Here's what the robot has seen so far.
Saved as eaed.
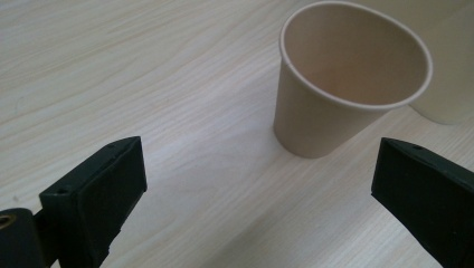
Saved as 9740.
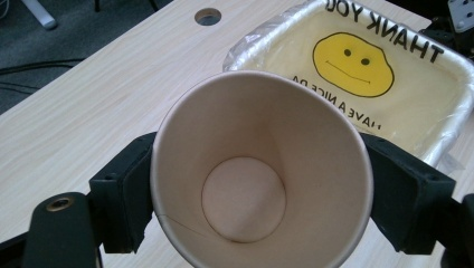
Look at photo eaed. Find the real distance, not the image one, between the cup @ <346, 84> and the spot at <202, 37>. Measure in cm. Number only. 14.3
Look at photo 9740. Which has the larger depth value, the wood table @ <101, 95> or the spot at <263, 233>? wood table @ <101, 95>
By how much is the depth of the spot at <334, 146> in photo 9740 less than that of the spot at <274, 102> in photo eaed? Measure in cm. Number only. 11.3
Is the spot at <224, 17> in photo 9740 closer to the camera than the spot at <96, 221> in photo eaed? No
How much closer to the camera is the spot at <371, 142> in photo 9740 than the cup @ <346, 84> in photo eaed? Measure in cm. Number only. 8.8
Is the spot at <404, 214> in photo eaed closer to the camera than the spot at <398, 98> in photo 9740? Yes
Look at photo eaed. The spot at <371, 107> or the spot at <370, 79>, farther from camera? spot at <370, 79>
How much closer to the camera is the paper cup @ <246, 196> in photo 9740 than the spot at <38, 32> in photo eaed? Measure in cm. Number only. 9.1
